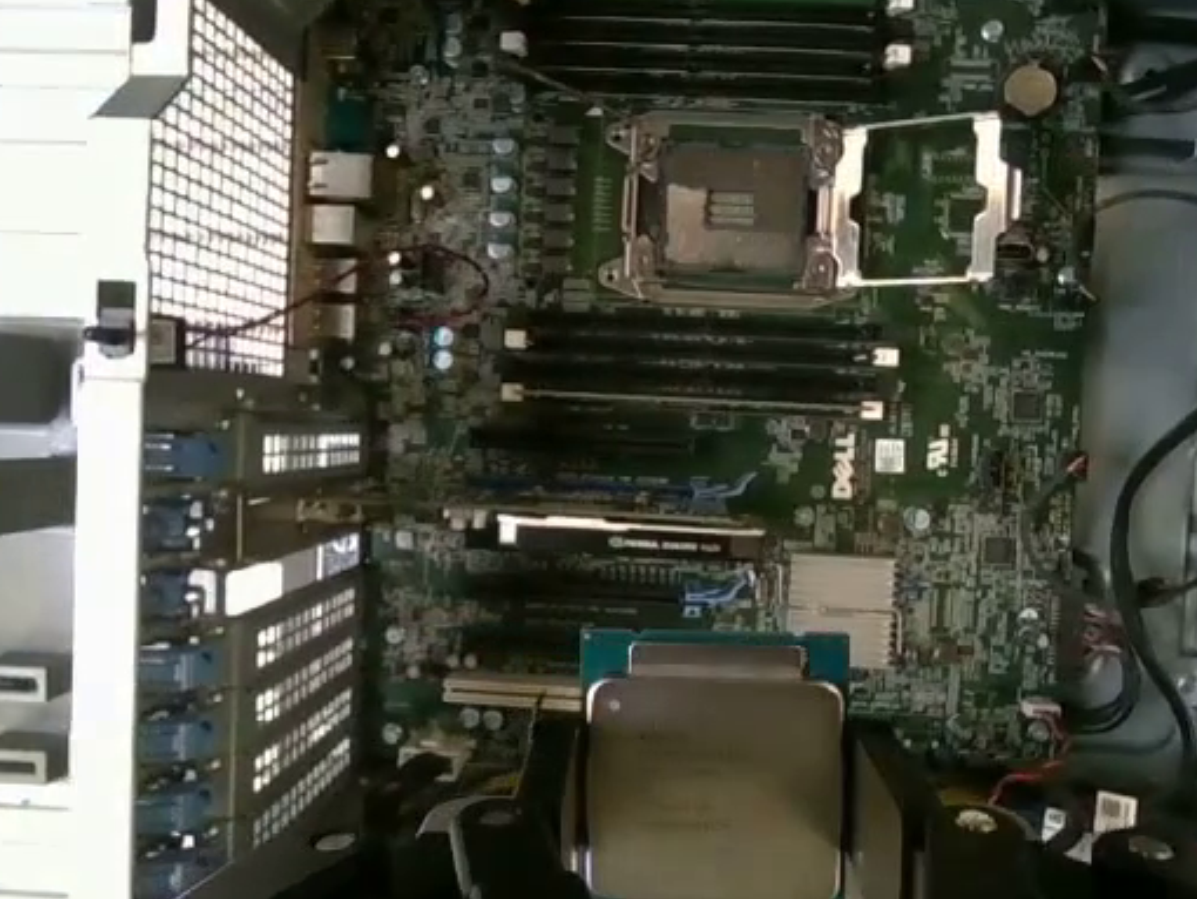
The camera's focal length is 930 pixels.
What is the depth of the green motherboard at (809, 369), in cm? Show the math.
Physical size ≈ 28.6 cm
Opposite edges: (373, 361), (1080, 375)
Size in pixels = √((1080 − 373)² + (375 − 361)²) = 707 px
Distance = focal length × physical size / size in pixels = 930 × 28.6 / 707 = 37.6 cm
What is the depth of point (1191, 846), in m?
0.108
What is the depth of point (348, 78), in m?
0.370
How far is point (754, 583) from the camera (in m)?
0.377
